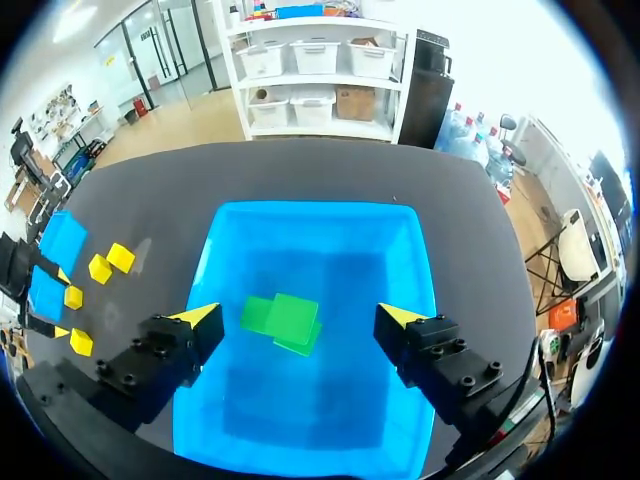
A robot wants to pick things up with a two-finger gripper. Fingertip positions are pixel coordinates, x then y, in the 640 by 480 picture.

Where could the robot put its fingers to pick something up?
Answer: [[276, 344], [286, 292]]

